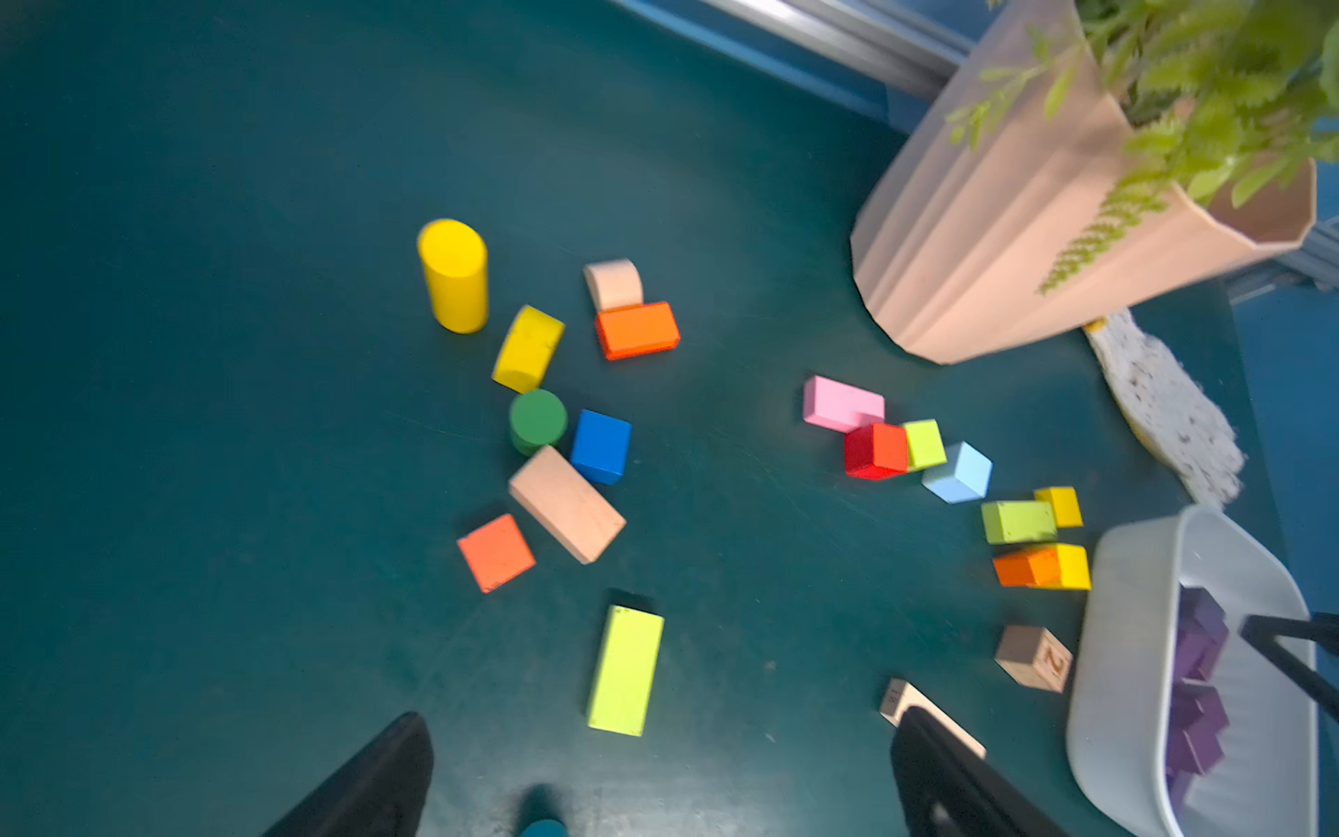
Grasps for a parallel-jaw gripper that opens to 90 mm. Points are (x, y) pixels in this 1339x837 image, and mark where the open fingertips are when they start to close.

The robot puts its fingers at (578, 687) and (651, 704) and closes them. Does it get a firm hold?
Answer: Yes

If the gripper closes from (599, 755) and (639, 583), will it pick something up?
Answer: Yes

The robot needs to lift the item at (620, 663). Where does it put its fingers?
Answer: [[577, 656], [664, 675]]

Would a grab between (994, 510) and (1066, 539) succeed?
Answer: No

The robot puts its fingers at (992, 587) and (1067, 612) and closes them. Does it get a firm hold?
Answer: No

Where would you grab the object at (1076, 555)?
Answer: [[1024, 534], [1034, 601]]

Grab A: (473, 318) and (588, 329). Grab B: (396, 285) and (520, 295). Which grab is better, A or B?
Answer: B

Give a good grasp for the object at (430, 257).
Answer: [[408, 287], [508, 282]]

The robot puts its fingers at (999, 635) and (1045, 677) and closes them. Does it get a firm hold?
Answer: Yes

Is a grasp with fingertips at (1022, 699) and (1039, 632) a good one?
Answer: Yes

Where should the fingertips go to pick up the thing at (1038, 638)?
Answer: [[988, 656], [1046, 692]]

